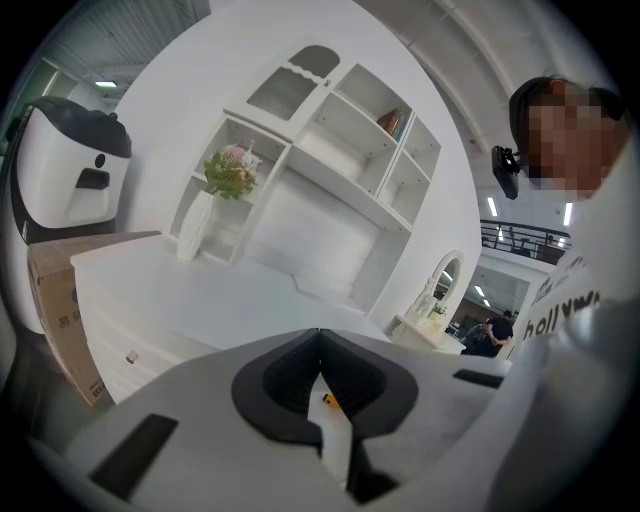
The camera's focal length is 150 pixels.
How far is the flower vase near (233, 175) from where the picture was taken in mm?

367mm, roughly.

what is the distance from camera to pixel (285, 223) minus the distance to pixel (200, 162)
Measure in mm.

Roughly 367mm farther from the camera.

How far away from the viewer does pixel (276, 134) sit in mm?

Close to 443mm.

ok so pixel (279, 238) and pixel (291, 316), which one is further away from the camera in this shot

Pixel (279, 238) is deeper.

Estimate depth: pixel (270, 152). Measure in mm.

I'd say 568mm.

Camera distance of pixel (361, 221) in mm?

Estimated at 889mm.

